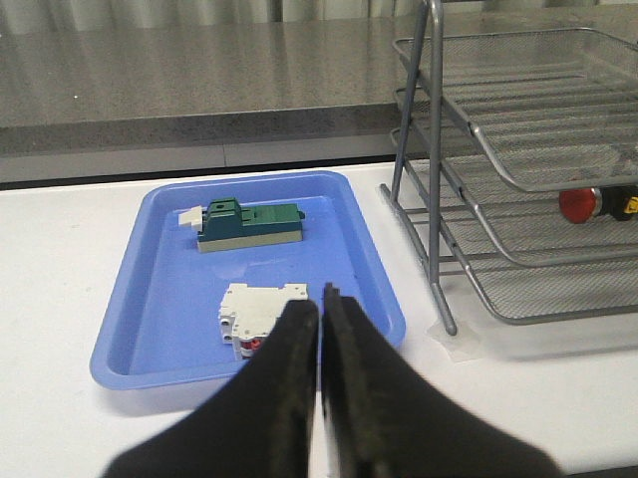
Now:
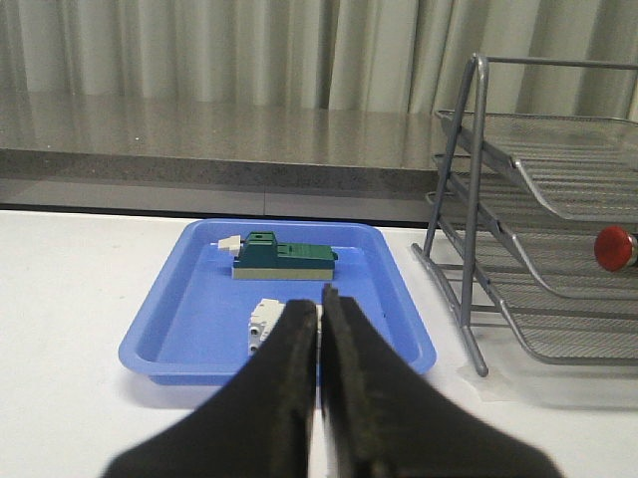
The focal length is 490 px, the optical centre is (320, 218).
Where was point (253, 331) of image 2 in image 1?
[224, 322]
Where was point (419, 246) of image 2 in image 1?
[386, 187]
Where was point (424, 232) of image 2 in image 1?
[391, 169]
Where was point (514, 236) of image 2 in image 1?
[476, 206]
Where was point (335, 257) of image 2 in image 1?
[302, 216]
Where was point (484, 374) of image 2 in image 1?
[454, 333]
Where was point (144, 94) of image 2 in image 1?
[76, 27]
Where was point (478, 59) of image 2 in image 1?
[430, 2]
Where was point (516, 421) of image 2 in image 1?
[484, 380]
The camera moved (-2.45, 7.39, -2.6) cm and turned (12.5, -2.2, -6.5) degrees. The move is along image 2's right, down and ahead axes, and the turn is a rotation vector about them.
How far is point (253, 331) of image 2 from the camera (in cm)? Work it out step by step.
In image 1: (224, 322)
Lens distortion: small
Without the rotation = (224, 322) rotated by (-12.5, 2.2, 6.5) degrees = (219, 428)
Shift in y = 428 − 331 = 97 px
Pixels from centre = 428 − 218 = 210 px
Depth = (focal length × move down − pixels from centre × move ahead) ÷ shift = (490 × 7.39 − 210 × (-2.6)) ÷ 97 = (3621.1 − (-546)) ÷ 97 = 4167.1 ÷ 97 = 43.0 cm
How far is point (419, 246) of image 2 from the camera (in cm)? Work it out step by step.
In image 1: (386, 187)
Lens distortion: small
Without the rotation = (386, 187) rotated by (-12.5, 2.2, 6.5) degrees = (403, 303)
Shift in y = 303 − 246 = 57 px
Pixels from centre = 303 − 218 = 85 px
Depth = (focal length × move down − pixels from centre × move ahead) ÷ shift = (490 × 7.39 − 85 × (-2.6)) ÷ 57 = (3621.1 − (-221)) ÷ 57 = 3842.1 ÷ 57 = 67.4 cm
